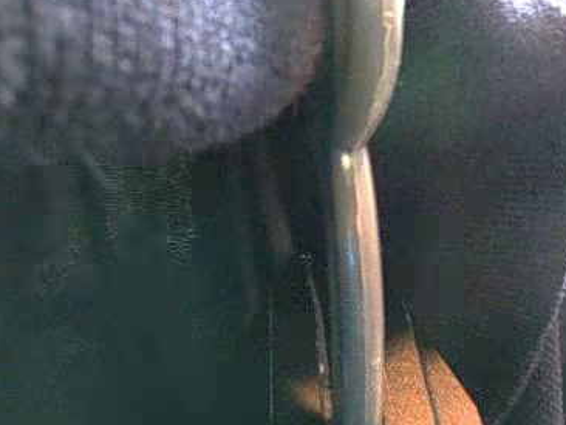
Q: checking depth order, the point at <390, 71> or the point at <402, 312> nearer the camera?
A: The point at <390, 71>, I think.
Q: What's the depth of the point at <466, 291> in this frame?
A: I'd say 94 mm.
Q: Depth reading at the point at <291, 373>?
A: 74 mm, roughly.
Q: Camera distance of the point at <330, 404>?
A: Around 71 mm.
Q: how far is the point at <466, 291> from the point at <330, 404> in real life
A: approx 33 mm
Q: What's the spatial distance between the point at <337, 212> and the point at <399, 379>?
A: They're about 24 mm apart.
